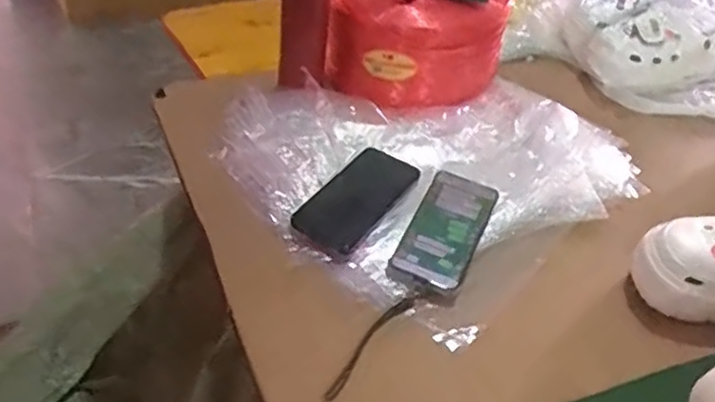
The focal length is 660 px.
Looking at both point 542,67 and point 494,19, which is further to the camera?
point 542,67

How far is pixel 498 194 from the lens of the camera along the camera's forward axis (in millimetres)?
748

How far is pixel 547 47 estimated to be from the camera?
3.603 ft

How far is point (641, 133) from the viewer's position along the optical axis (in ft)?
3.203

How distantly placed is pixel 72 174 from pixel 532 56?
4.148 ft

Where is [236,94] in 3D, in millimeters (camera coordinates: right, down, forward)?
(-155, -136, 850)

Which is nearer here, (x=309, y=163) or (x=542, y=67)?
(x=309, y=163)

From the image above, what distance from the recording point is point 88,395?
76.4cm

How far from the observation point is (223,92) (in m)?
0.868

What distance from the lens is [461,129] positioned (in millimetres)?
845

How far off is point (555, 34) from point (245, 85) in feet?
1.840

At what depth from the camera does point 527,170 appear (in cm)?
77.7

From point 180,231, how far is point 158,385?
322 millimetres

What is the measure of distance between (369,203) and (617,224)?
29.1cm

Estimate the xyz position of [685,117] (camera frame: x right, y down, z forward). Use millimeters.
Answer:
(493, -125, 995)

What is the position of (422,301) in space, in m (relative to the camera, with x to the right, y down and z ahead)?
(0.064, 0.099, 0.651)

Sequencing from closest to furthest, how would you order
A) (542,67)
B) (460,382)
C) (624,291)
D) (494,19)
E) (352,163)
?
1. (460,382)
2. (624,291)
3. (352,163)
4. (494,19)
5. (542,67)

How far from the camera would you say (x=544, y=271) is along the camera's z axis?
69.5cm

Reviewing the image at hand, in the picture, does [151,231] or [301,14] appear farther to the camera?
[301,14]

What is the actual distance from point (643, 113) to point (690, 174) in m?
0.152

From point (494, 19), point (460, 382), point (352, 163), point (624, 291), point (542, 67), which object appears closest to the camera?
point (460, 382)

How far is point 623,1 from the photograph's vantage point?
106.8 cm

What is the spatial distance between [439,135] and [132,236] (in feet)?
1.269
